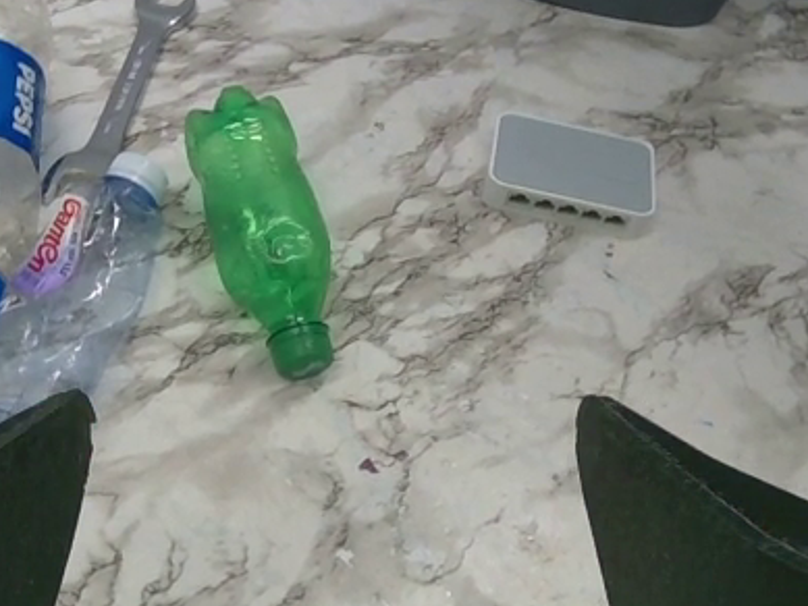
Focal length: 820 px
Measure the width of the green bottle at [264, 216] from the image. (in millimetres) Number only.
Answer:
58
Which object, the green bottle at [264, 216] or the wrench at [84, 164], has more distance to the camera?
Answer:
wrench
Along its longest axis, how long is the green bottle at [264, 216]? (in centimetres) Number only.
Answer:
16.1
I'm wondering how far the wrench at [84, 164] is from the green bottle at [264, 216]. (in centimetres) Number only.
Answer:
14.0
